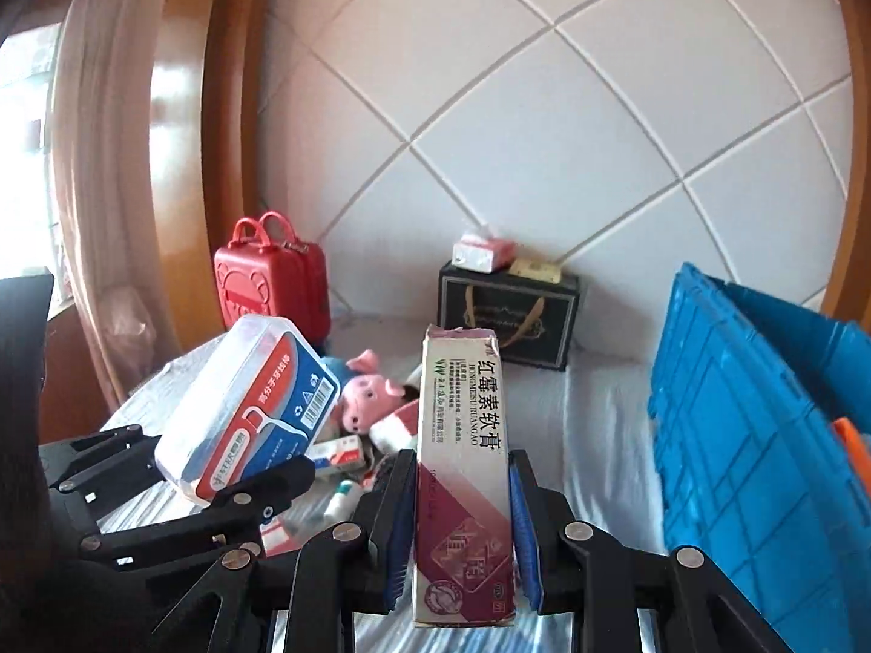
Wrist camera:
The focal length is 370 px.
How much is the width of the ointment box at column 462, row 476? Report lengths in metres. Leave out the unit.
0.025

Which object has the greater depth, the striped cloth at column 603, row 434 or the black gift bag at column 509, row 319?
black gift bag

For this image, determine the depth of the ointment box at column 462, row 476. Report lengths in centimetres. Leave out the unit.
9.9

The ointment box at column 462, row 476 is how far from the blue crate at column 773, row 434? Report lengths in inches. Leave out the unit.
9.1

